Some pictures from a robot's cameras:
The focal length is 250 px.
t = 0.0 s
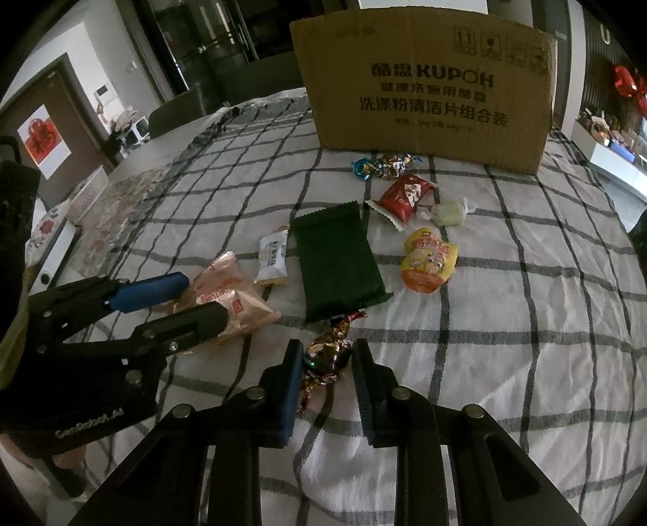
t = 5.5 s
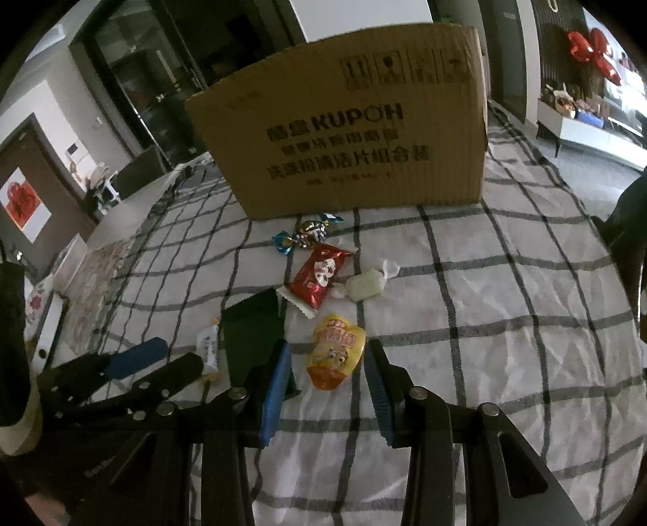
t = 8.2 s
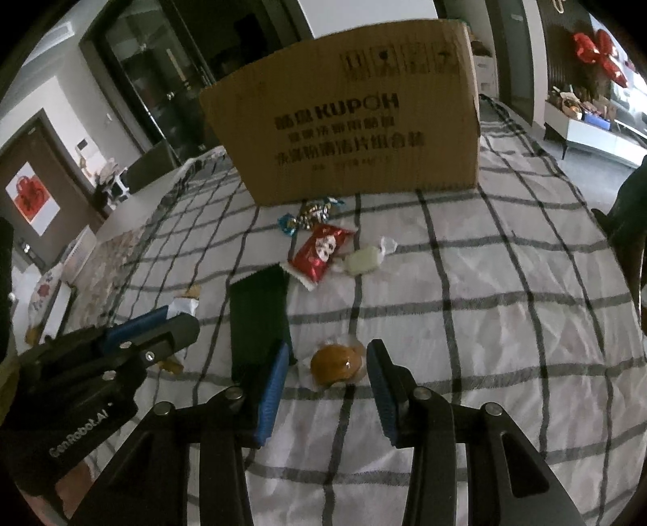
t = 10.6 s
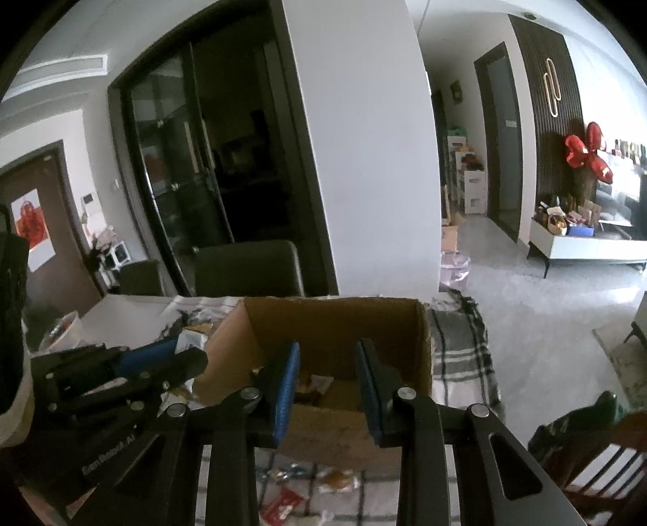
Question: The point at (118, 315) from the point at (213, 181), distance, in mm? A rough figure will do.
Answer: 1023

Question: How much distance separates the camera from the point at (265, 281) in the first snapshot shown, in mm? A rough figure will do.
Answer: 161

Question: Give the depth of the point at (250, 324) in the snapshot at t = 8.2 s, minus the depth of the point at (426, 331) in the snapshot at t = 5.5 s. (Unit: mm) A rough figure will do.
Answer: 29

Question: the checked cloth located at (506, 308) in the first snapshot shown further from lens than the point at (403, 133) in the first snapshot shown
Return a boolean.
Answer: false

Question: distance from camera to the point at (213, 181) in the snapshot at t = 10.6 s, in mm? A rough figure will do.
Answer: 1362

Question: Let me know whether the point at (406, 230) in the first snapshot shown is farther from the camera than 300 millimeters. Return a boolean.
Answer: false

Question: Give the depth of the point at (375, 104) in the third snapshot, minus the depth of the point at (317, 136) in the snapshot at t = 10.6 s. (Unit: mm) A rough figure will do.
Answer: -890

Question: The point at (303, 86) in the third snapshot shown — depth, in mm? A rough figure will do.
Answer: 145

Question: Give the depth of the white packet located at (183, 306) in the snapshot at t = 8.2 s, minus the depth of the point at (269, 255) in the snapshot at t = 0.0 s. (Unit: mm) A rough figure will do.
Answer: -35

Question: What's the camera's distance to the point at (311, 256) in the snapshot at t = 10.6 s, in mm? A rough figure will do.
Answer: 1561

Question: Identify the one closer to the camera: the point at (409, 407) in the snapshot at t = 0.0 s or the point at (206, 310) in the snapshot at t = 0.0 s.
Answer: point at (409, 407) in the snapshot at t = 0.0 s

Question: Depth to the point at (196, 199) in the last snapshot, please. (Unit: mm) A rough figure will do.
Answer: 1466

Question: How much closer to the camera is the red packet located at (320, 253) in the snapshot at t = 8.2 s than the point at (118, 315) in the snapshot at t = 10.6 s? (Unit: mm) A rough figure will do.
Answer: 480

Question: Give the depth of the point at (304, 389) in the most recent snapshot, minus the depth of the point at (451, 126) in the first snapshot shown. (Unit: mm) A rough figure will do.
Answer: 161

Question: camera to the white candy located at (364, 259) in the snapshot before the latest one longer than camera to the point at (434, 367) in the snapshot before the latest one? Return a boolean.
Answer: true

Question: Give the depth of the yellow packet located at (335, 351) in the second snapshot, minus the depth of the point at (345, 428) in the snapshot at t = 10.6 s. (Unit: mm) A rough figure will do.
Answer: -26

